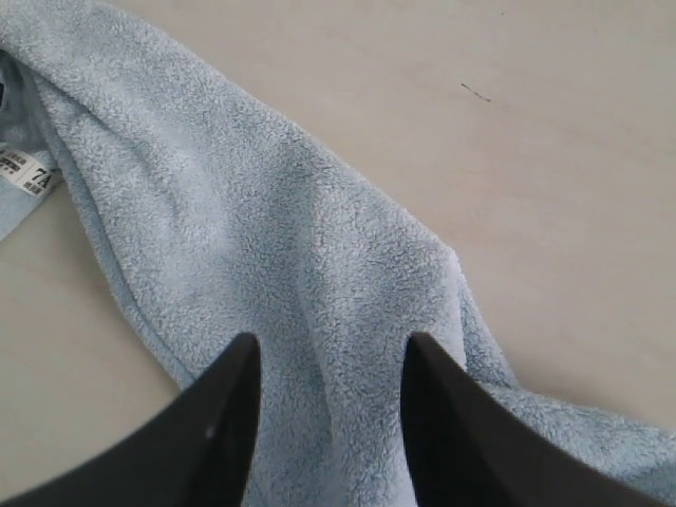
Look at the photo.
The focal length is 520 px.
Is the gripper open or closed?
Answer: The gripper is open, with a gap between its two fingers.
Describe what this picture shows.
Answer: A light greyish-blue towel with a white label lies loosely folded on a plain beige surface, with two dark gripper fingers reaching in from the bottom of the view.
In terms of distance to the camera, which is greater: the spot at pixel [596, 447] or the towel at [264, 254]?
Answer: The towel at [264, 254] is further.
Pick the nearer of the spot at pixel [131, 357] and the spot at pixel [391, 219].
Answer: The spot at pixel [391, 219] is the nearer one.
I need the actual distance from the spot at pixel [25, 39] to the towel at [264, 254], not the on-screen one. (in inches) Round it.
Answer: I'd say 8 inches.
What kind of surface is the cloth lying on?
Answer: A plain beige or light tan surface
